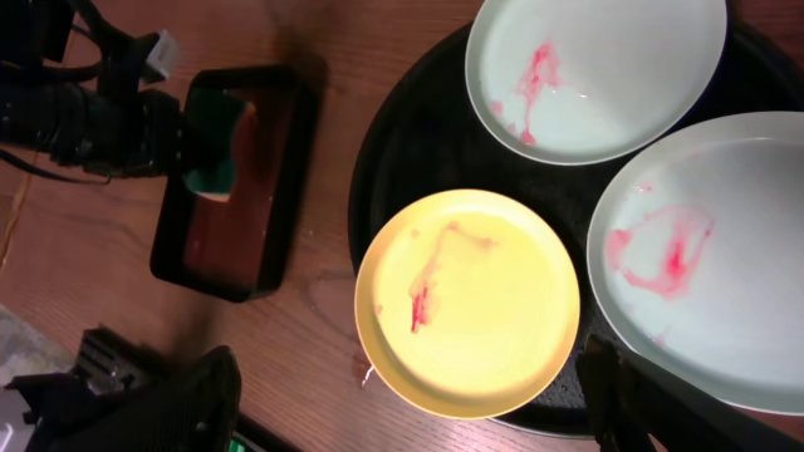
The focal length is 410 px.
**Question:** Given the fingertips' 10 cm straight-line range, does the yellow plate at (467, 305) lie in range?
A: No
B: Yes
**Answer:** A

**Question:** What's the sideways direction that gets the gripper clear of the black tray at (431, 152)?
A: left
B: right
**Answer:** A

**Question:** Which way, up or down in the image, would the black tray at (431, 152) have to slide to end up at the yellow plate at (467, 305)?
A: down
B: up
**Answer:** A

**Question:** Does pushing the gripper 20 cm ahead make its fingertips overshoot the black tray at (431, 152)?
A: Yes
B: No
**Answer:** B

